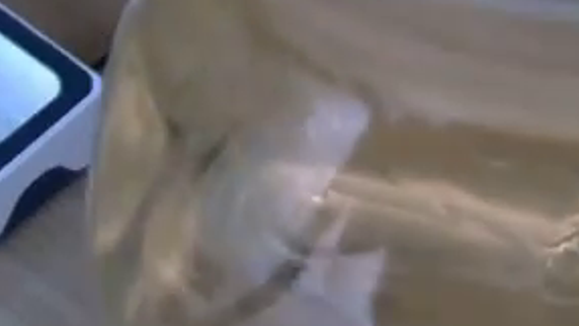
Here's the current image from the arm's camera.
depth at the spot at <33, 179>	36cm
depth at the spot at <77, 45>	48cm
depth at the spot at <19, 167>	34cm
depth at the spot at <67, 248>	39cm
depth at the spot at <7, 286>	36cm
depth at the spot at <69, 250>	39cm
